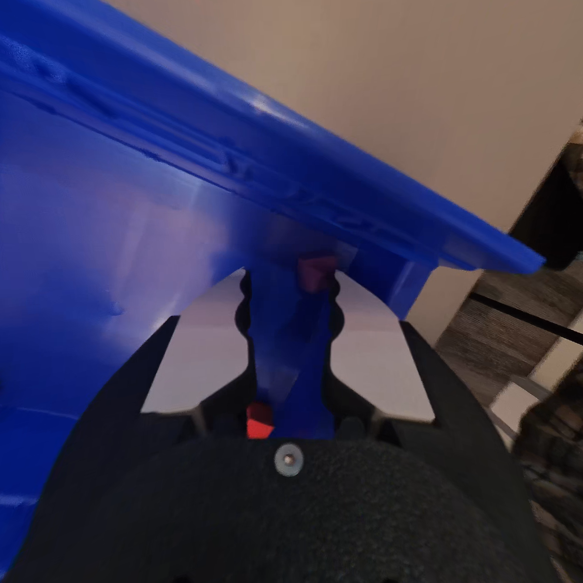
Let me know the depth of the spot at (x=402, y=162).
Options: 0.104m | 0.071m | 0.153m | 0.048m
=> 0.153m
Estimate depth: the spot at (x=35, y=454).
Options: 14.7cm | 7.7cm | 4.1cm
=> 14.7cm
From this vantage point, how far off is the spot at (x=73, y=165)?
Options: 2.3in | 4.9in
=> 4.9in
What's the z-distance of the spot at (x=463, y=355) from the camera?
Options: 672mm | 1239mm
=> 1239mm
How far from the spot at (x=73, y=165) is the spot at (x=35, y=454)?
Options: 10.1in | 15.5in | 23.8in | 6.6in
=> 6.6in
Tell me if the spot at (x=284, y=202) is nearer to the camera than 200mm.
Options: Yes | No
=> Yes
